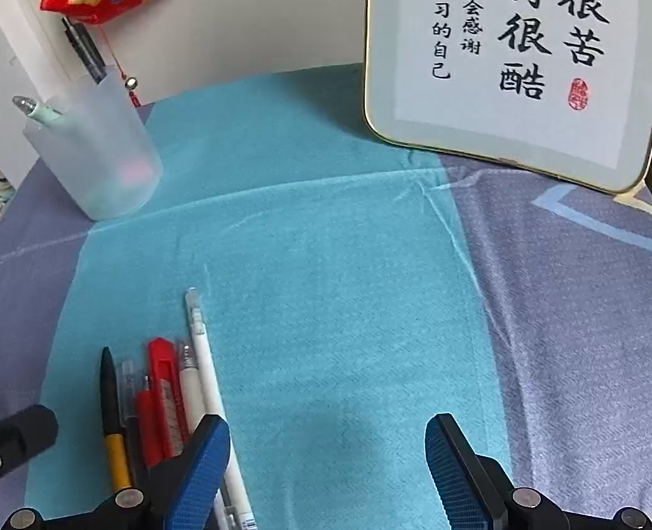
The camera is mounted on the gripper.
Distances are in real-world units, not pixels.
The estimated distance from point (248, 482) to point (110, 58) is 26 inches.
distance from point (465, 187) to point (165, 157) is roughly 9 inches
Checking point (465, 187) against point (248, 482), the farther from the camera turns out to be point (465, 187).
